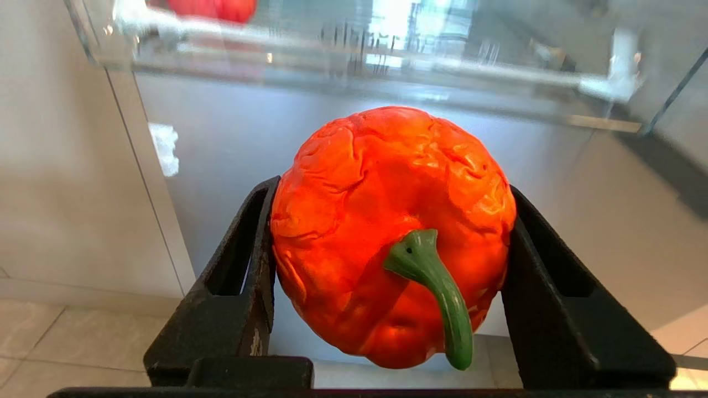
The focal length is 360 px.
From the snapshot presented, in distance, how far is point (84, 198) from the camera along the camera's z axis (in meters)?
0.70

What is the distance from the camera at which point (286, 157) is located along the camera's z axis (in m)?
0.60

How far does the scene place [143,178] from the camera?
65.9 centimetres

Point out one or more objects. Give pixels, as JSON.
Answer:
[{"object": "fridge drawer", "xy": [354, 61]}, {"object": "wrinkled glossy red pepper", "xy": [382, 165]}]

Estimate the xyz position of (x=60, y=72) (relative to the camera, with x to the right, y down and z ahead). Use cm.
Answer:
(-44.9, -19.4, 53.5)

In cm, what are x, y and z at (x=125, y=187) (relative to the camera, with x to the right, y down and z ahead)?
(-43.9, -2.4, 67.5)

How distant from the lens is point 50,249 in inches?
31.57

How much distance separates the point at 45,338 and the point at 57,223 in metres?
0.40

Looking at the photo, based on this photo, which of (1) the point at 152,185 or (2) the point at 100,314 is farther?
(2) the point at 100,314

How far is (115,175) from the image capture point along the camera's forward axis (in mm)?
657

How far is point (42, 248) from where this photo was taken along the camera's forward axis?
31.50 inches

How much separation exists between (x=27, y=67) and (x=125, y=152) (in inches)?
6.76

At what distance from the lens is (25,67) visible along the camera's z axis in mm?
533

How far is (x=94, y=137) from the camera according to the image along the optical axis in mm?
606

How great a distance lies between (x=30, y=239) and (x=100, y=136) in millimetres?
388

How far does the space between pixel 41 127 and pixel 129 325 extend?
588 millimetres
